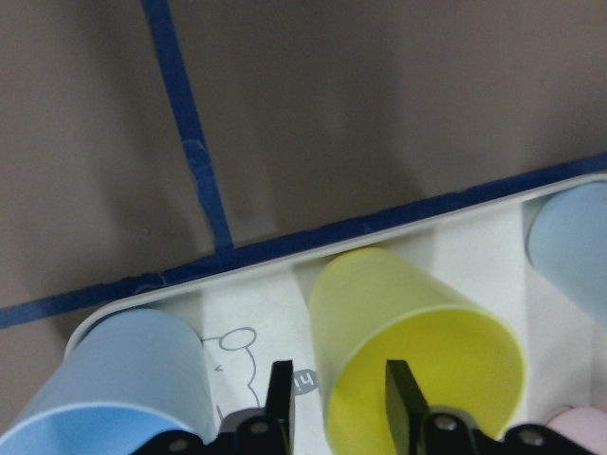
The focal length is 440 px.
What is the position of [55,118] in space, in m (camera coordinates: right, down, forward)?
(-0.103, -0.046, 0.181)

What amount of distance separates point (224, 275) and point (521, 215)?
0.156 metres

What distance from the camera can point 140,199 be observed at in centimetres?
19.8

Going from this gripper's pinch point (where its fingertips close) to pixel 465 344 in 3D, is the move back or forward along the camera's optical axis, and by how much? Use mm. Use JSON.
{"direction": "forward", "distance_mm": 30}

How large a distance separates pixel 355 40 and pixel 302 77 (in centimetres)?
2.8

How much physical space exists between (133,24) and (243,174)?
0.075m

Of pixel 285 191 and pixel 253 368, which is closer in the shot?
pixel 285 191

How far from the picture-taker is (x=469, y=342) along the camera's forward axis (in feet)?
0.618

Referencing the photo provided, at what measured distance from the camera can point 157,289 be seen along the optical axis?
204 mm

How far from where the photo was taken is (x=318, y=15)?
18.8cm

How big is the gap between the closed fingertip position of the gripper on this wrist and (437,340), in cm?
6.1

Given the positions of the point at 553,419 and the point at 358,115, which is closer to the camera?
the point at 358,115

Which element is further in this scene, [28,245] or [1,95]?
[28,245]

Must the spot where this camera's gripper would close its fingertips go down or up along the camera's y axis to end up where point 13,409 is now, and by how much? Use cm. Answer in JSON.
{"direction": "down", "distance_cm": 3.1}

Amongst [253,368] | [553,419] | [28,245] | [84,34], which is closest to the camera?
[84,34]

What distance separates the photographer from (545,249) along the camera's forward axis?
0.216 m

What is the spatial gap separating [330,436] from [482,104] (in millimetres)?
166

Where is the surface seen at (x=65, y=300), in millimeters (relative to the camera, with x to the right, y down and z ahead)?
(-112, 33, 205)

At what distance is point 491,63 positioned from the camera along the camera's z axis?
0.209 m

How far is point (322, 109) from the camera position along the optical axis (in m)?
0.201

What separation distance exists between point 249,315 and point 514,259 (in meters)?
0.146

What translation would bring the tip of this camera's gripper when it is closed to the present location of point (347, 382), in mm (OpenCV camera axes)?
(5, 8, 28)

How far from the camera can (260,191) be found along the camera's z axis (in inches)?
8.19

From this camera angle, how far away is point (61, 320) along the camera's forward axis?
0.207 meters

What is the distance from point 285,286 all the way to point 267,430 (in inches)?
4.50

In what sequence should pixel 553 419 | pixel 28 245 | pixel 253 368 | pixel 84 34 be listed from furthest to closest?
1. pixel 553 419
2. pixel 253 368
3. pixel 28 245
4. pixel 84 34

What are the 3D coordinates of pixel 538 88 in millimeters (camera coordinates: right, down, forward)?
(115, -70, 218)
